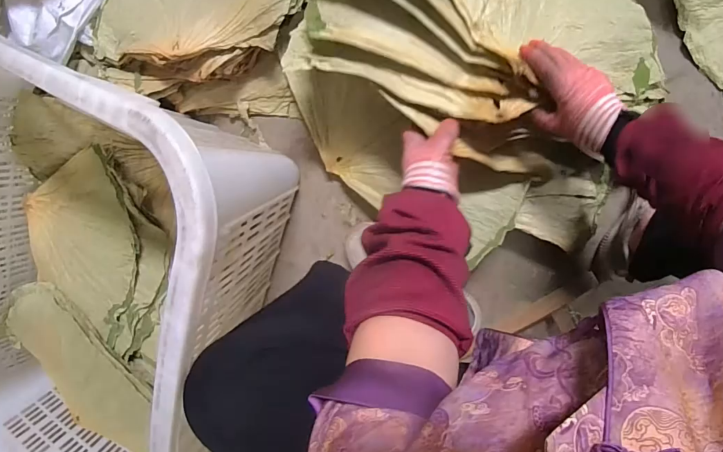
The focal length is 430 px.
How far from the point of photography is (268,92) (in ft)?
2.145

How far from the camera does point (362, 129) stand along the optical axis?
62.0cm

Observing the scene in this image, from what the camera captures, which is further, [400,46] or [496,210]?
[496,210]

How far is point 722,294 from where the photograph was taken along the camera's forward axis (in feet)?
0.669

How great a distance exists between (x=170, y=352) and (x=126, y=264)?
0.999ft

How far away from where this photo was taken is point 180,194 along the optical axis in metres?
0.296

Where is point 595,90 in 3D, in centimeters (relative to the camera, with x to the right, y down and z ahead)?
(26.3, -14.4, 41.0)

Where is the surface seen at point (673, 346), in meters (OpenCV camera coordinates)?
(0.165, 0.075, 0.180)

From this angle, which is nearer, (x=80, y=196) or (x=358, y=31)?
(x=358, y=31)

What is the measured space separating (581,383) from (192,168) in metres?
0.295

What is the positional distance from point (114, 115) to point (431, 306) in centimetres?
30.1

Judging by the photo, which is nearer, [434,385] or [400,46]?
[434,385]

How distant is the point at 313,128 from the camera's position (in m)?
0.632

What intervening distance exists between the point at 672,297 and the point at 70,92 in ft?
1.562

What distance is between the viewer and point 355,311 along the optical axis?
1.248 feet

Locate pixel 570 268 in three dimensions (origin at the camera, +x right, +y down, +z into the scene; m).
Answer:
(0.321, 0.077, 0.608)

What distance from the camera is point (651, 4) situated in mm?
498

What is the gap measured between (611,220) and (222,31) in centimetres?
67.4

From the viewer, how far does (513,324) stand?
25.69 inches

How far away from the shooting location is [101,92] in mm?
295

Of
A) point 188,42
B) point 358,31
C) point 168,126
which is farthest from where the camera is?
point 188,42

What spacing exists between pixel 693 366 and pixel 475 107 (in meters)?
0.379

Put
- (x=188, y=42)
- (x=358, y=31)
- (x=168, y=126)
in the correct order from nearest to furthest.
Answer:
1. (x=168, y=126)
2. (x=358, y=31)
3. (x=188, y=42)
